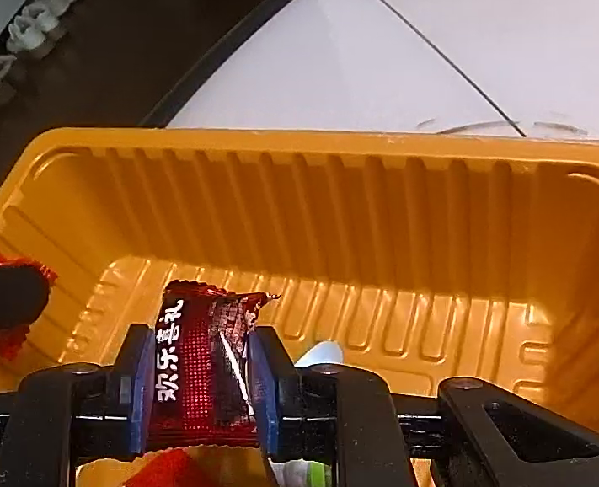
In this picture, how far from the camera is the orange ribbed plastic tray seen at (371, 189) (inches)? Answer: 9.3in
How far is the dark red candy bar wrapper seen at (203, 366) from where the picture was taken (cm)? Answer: 13.3cm
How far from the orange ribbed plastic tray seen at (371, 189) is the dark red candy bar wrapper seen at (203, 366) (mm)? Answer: 122mm
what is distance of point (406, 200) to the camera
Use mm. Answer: 234mm
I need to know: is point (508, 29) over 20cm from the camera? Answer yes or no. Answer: yes
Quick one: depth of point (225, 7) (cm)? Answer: 183.9cm
